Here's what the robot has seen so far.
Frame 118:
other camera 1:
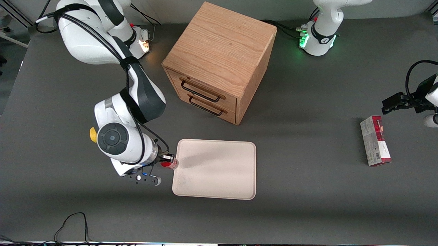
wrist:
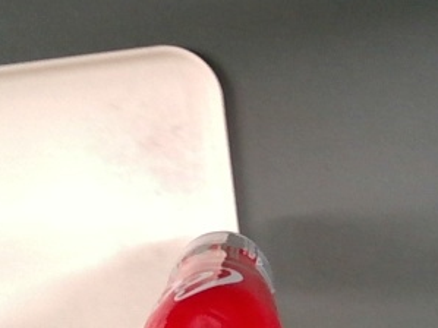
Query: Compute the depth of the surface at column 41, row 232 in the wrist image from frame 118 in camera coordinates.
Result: 37.2 cm.
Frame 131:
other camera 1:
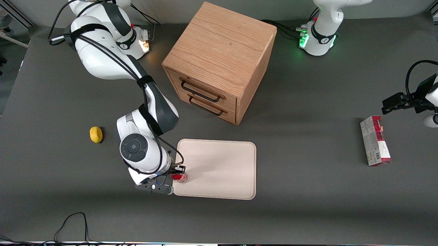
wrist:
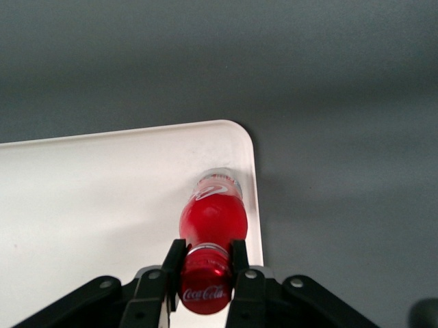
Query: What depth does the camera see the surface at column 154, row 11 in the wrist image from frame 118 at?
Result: 36.0 cm.
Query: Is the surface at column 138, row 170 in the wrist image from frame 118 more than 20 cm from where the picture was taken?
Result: Yes.
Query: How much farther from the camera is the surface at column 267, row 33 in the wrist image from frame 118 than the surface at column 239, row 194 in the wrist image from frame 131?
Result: 12.3 cm.
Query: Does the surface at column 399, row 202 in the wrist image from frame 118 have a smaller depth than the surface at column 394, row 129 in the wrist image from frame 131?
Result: No.
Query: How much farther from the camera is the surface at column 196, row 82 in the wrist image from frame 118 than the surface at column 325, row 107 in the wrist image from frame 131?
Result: 6.4 cm.
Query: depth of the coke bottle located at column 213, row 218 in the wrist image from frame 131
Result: 17.4 cm.
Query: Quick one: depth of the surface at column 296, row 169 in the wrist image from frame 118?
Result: 36.9 cm.
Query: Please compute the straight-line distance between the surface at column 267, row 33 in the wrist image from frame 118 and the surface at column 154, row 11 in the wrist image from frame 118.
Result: 7.1 cm.
